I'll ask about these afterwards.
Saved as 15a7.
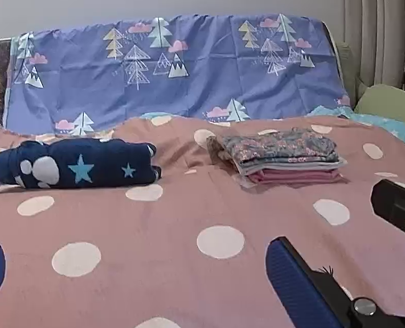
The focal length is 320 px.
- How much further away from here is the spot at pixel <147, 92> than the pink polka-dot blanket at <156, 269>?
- ~32.7 inches.
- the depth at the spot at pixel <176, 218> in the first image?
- ~19.5 inches.
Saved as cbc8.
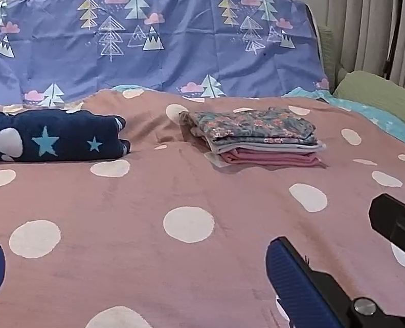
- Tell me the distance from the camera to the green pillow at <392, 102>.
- ~42.8 inches.
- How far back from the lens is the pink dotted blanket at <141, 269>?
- ~13.2 inches.
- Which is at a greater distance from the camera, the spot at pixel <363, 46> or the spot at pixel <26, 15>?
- The spot at pixel <363, 46>.
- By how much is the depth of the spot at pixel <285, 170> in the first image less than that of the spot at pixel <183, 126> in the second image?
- 8.7 inches.
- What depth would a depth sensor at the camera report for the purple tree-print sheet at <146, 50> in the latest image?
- ~45.6 inches.
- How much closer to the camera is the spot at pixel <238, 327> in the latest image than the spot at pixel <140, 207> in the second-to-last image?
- 9.2 inches.
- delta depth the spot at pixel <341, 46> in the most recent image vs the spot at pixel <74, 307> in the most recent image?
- ~50.0 inches.
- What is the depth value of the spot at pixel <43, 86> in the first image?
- ~44.5 inches.
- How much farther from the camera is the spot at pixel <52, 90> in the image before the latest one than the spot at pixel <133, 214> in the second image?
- 28.3 inches.
